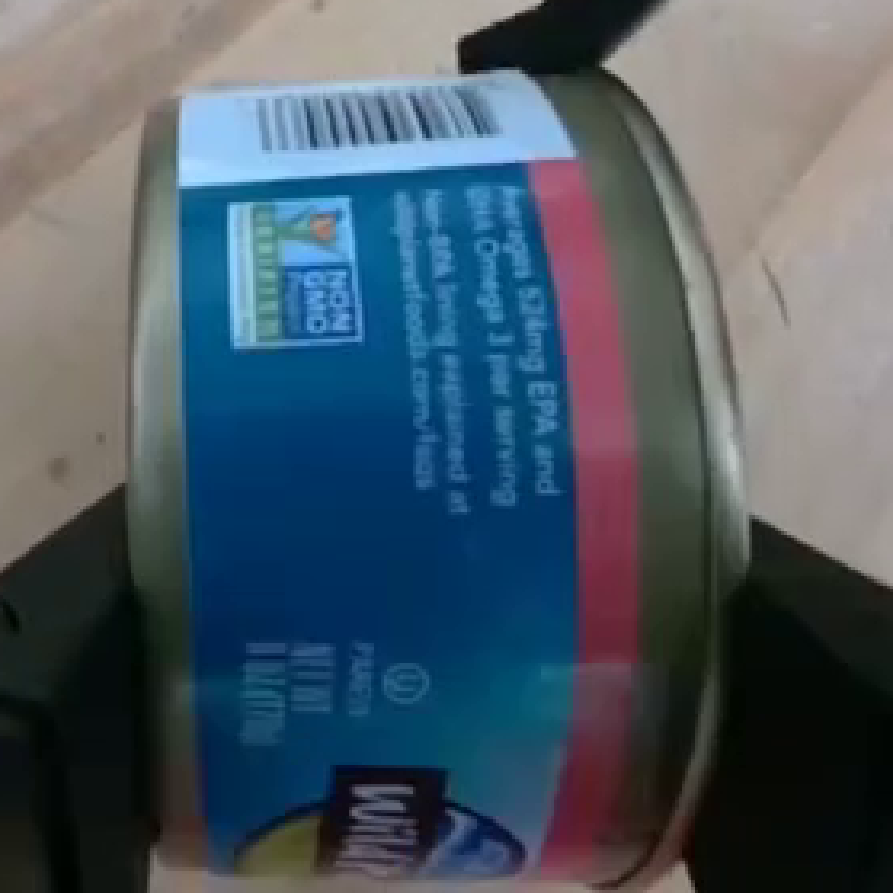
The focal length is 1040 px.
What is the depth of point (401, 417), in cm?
7.8
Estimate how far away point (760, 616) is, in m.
0.073
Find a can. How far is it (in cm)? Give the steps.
Pixel: (436, 520)
Edges: (132, 478), (740, 478)
Apparent size = 740 − 132 = 608 px
Actual size ≈ 4.6 cm
Depth = focal length × actual size / apparent size = 1040 × 4.6 / 608 = 7.9 cm
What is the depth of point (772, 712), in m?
0.071
